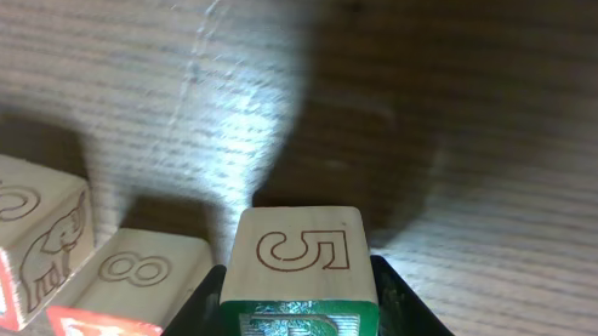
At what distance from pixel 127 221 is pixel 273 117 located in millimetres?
58

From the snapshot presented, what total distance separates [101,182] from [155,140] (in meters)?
0.03

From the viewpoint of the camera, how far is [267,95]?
8.9 cm

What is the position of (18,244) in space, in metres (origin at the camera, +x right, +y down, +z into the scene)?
(-0.065, 0.018, 0.090)

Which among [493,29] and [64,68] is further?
[64,68]

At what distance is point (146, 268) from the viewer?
10.3 cm

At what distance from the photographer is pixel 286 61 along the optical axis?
0.09m

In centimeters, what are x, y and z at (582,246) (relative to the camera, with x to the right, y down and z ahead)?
(6.6, 1.8, 9.4)

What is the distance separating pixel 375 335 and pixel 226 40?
2.72 inches

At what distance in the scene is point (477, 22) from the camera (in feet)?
0.24

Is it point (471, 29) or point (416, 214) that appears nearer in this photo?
point (471, 29)

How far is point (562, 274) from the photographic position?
0.10 metres

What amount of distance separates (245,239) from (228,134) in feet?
0.08

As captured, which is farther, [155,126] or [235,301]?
[155,126]

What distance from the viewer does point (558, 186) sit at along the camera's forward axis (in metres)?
0.09

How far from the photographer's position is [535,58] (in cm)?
7.6

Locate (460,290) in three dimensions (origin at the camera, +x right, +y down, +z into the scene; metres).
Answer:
(0.043, 0.032, 0.107)

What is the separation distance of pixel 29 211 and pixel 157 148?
0.03 meters

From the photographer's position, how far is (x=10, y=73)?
99 millimetres

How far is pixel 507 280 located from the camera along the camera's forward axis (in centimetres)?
10.2

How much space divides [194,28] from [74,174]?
0.06m
